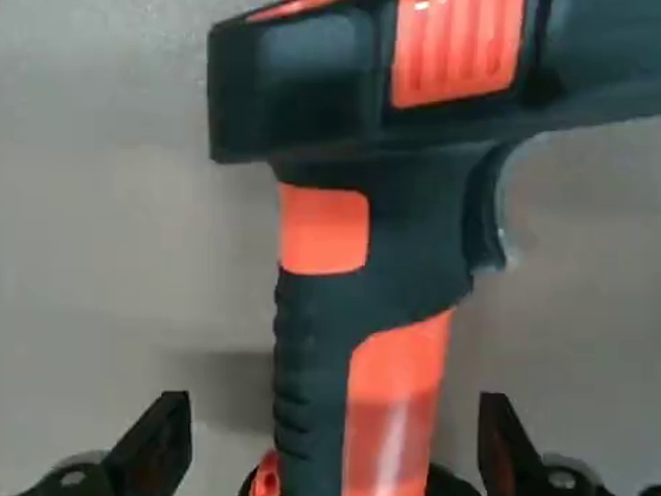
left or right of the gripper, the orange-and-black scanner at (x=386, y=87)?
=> Right.
